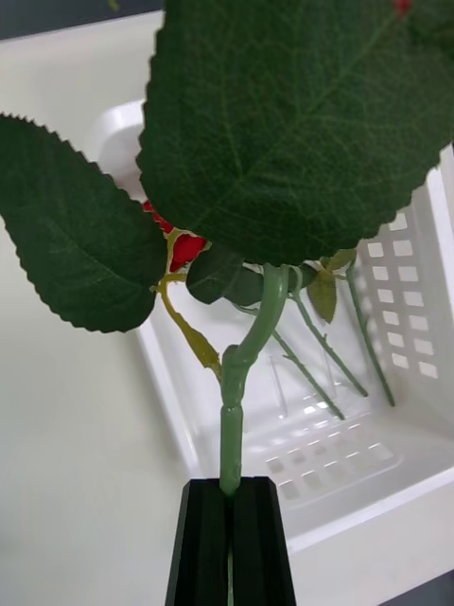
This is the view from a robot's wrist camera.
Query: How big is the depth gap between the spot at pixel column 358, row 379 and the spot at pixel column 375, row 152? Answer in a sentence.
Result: The spot at pixel column 358, row 379 is 35.6 cm farther back.
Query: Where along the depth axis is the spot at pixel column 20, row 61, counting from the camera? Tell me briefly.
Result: About 33.0 cm from the camera.
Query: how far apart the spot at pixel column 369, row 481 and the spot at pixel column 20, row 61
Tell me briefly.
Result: Around 49.7 cm.
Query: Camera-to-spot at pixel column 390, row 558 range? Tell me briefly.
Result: Somewhere near 47.1 cm.
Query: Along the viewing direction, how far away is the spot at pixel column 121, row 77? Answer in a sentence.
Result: I'd estimate 34.6 cm.
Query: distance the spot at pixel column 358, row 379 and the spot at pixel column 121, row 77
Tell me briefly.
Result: Looks like 39.5 cm.
